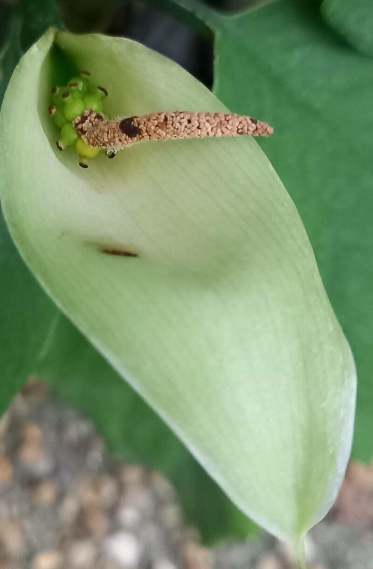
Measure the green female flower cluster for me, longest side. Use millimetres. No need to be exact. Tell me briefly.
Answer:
Maybe 21 millimetres.
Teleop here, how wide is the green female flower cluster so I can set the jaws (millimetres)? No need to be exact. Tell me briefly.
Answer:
Something like 11 millimetres.
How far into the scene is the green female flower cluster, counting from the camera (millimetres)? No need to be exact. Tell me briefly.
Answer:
Approximately 183 millimetres.
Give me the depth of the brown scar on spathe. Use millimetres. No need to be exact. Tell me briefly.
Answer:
About 160 millimetres from the camera.
